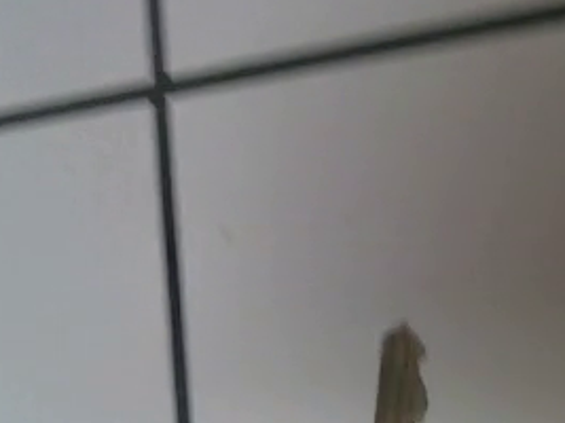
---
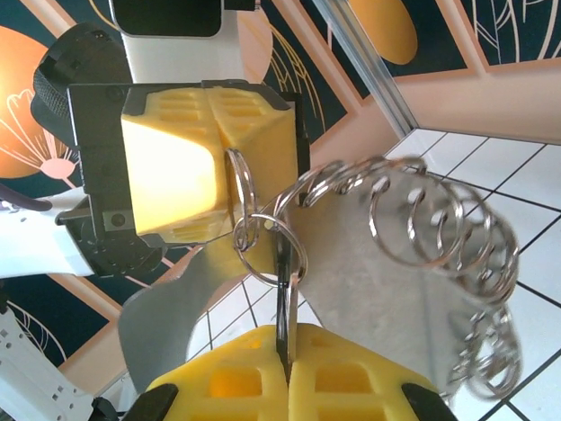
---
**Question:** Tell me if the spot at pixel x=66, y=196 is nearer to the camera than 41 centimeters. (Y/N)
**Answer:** Y

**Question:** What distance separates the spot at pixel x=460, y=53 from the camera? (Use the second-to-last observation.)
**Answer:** ~13 centimeters

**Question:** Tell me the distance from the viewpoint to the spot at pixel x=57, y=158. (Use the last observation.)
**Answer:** ~67 centimeters

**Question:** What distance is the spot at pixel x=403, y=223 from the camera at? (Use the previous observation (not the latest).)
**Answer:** ~14 centimeters

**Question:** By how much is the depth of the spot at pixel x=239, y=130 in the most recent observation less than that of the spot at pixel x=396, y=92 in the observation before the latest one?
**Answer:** 5 centimeters

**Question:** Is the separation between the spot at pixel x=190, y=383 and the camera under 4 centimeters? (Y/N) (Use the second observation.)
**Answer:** N

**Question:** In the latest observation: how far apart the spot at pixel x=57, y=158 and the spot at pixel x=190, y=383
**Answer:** ~74 centimeters

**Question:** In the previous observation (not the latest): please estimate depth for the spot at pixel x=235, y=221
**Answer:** ~16 centimeters

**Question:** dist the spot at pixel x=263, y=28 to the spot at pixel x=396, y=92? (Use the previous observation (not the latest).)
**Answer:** ~3 centimeters

